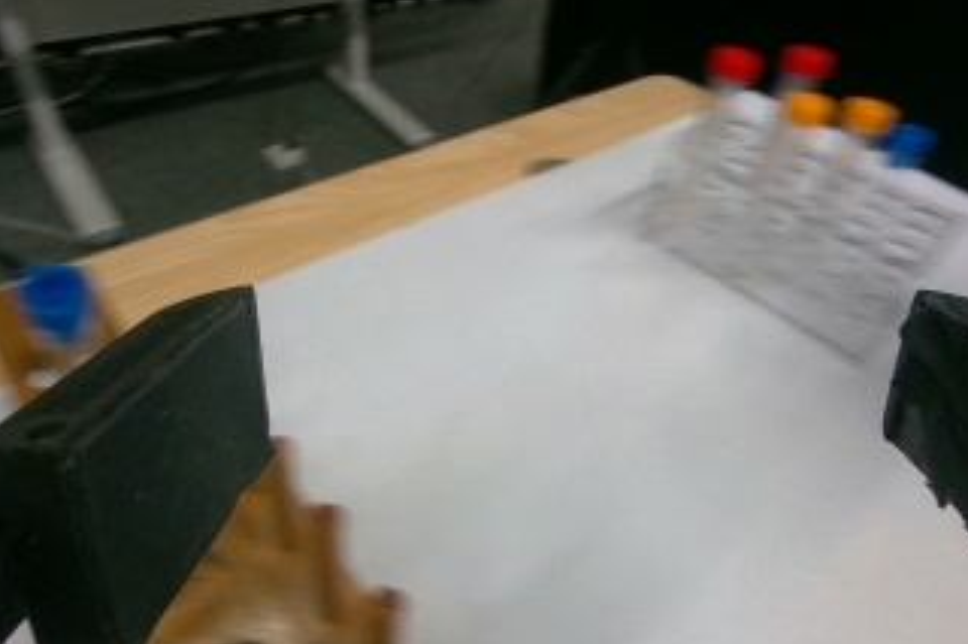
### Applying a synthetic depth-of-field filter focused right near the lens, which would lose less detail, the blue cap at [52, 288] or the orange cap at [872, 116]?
The blue cap

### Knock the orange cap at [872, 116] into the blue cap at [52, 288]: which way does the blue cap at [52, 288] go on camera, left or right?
Left

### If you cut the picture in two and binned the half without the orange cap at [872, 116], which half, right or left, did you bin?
Left

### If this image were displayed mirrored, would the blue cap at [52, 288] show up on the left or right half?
Right

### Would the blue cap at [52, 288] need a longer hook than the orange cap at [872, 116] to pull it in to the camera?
No

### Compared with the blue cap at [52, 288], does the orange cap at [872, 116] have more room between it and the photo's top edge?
No

